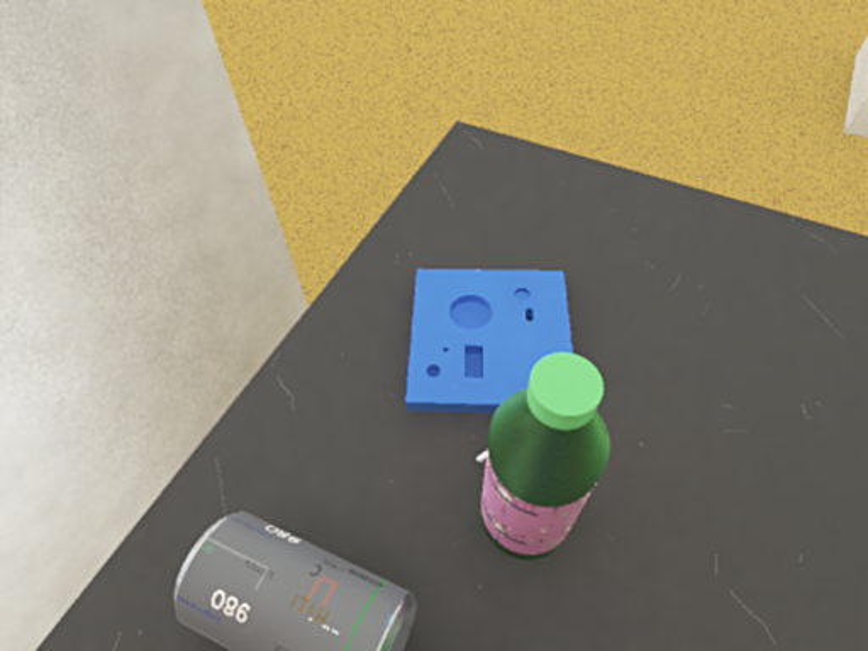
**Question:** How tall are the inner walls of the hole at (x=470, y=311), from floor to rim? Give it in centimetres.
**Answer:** Approx. 1 cm.

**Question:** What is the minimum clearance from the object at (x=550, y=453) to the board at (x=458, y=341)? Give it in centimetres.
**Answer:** Approx. 5 cm.

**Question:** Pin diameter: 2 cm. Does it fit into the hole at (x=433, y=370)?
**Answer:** No.

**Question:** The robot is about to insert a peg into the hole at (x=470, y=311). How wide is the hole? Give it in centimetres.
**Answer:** Approx. 4 cm.

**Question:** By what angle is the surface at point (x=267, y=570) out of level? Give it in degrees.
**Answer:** Approx. 14°.

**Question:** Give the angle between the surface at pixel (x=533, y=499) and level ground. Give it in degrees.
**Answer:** Approx. 89°.

